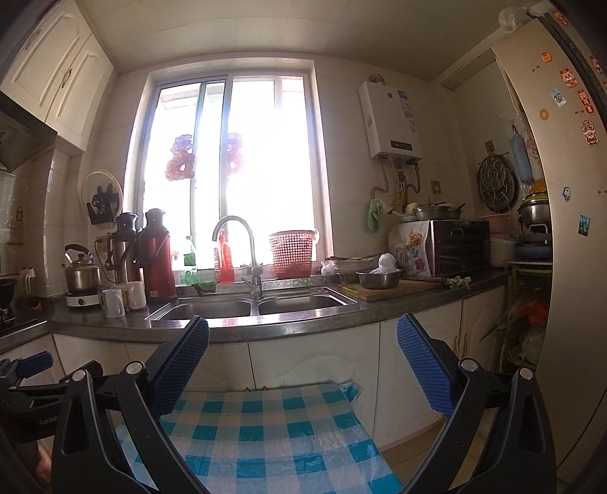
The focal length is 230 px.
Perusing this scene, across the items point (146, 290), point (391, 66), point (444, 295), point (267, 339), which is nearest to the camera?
point (267, 339)

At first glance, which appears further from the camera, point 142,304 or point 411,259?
point 411,259

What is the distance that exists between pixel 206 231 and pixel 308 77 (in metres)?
1.240

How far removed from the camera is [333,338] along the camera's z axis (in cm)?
65.4

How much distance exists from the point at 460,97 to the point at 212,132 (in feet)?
6.260

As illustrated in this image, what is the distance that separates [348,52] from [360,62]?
12.7cm

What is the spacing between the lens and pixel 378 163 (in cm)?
126.1

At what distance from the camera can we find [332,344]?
65.4 cm

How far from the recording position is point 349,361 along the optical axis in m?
0.667

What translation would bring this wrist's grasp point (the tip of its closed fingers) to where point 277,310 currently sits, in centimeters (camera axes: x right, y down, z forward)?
(-11.2, 19.8, 78.1)

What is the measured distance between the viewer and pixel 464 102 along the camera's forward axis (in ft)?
4.083

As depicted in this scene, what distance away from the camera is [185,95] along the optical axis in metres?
1.182

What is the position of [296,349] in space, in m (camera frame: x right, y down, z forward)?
(-0.023, 0.281, 0.632)

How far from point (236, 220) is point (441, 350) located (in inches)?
36.82

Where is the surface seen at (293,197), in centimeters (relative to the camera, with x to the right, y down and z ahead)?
(-6.5, -30.6, 130.3)

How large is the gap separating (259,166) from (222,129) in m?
0.342

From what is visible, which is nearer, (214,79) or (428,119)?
(214,79)

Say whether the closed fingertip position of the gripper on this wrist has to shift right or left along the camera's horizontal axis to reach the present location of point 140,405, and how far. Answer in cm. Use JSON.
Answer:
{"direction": "left", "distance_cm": 5.4}

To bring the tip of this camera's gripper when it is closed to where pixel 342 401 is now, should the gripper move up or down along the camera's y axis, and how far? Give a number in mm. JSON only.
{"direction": "down", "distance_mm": 359}

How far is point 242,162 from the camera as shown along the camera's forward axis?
4.091 ft

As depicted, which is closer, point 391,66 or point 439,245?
point 439,245

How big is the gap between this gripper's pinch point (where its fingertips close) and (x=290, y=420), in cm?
49.3

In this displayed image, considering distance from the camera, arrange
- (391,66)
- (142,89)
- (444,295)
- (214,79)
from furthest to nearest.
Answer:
(391,66)
(214,79)
(142,89)
(444,295)

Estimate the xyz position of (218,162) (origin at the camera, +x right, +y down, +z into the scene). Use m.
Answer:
(-0.498, -0.518, 1.218)

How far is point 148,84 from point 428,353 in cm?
184.7

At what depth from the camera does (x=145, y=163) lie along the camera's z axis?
43.53 inches

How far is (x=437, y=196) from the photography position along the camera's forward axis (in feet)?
4.422
